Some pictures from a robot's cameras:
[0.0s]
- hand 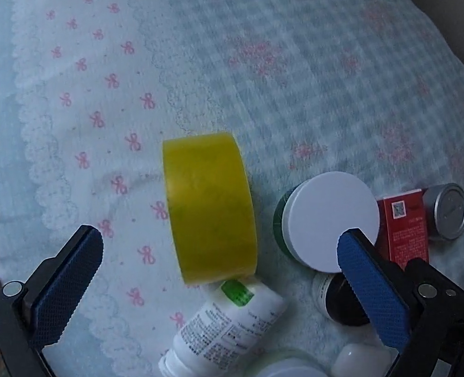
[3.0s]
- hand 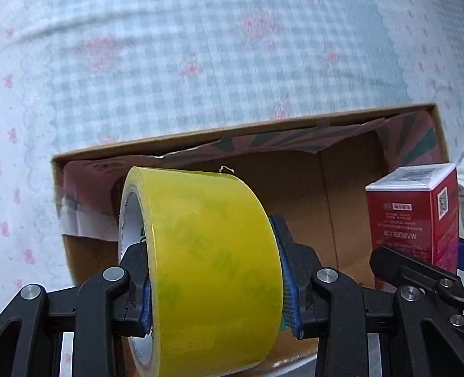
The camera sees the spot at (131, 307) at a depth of 7.6cm.
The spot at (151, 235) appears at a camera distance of 8.3cm.
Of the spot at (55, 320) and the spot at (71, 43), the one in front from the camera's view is the spot at (55, 320).
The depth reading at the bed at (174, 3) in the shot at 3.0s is 25.0cm.
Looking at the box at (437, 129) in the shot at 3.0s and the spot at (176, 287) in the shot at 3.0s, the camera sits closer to the spot at (176, 287) in the shot at 3.0s.
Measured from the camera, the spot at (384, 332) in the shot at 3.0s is 7.3cm away.
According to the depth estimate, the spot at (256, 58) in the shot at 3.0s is 26.5cm from the camera.
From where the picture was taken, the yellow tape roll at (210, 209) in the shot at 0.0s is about 13.4cm away.
